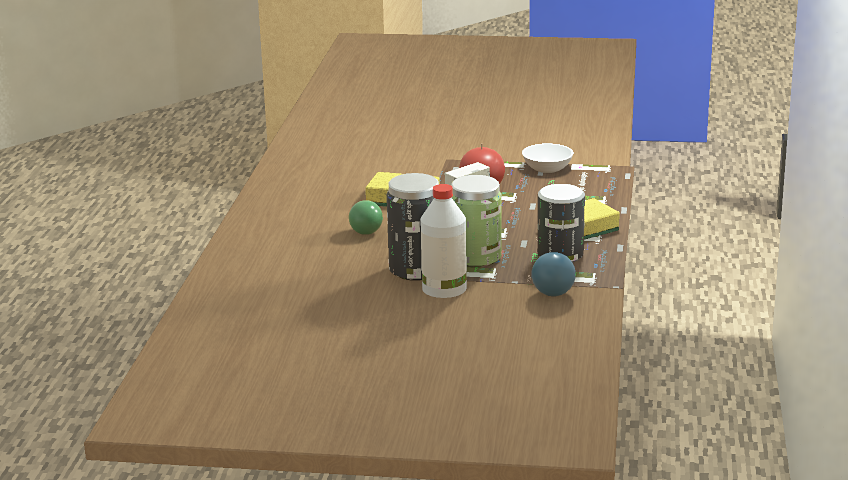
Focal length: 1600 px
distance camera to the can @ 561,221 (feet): 8
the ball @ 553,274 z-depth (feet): 8
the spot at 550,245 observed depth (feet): 8
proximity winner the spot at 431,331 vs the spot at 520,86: spot at 431,331
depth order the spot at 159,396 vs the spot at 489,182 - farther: spot at 489,182
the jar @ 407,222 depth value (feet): 8
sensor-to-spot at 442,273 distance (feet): 8
